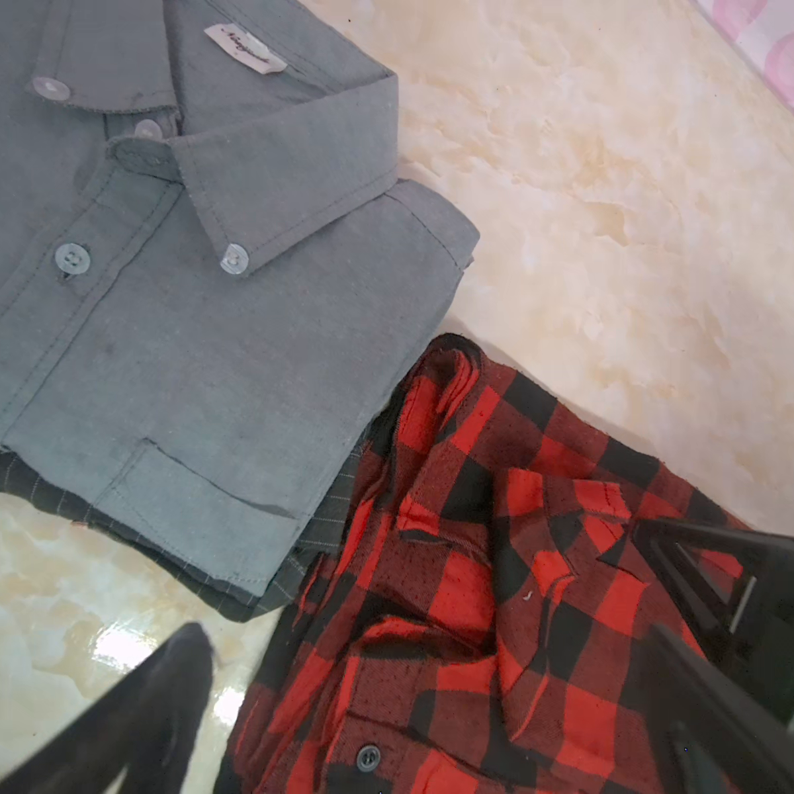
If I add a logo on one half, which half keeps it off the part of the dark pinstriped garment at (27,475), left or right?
right

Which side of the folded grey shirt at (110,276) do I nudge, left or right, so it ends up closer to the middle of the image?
left

